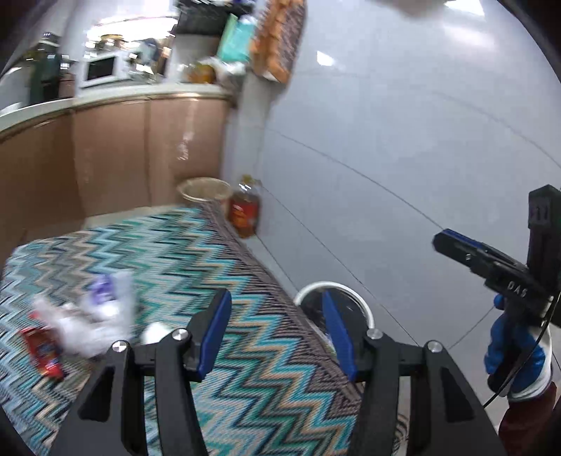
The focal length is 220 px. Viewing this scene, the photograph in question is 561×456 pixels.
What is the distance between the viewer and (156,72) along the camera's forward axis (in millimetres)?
997

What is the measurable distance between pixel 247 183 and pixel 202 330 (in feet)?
3.461

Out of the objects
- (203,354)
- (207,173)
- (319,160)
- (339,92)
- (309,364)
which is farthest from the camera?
(207,173)

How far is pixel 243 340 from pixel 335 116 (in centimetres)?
68.3

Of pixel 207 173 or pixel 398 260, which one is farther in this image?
pixel 207 173

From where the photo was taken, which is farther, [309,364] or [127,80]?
[127,80]

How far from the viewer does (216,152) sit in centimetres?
116.2

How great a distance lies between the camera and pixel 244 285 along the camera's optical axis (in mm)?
342

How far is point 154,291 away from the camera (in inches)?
11.41

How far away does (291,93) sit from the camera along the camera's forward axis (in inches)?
30.74

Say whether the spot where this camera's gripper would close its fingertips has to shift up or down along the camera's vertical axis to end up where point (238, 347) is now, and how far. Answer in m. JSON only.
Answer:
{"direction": "down", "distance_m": 0.112}

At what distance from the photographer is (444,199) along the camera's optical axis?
0.382m

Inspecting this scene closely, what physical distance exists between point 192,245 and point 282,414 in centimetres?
32.8

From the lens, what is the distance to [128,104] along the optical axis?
2.412ft

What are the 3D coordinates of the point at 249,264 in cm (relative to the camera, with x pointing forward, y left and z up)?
(38.2, 5.0, -5.1)

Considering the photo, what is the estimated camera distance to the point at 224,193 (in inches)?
43.74

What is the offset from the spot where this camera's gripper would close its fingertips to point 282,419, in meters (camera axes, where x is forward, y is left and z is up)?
(0.050, -0.005, -0.176)

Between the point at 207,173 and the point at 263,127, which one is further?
the point at 207,173

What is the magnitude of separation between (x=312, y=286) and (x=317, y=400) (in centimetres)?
43.5

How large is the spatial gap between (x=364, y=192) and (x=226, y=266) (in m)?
0.448

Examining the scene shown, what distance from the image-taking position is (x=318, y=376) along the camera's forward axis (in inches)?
9.18

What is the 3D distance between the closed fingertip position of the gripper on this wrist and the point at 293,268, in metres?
0.871

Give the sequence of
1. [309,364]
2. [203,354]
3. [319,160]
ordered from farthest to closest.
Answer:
[319,160]
[309,364]
[203,354]

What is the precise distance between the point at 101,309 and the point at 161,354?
24.7 centimetres

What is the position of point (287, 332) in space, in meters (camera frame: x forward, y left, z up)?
(0.285, -0.014, -0.137)

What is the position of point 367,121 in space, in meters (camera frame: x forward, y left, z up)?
(0.519, -0.259, 0.329)

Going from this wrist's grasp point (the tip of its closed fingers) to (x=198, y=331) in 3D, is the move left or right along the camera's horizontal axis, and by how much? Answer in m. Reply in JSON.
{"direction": "left", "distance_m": 0.033}
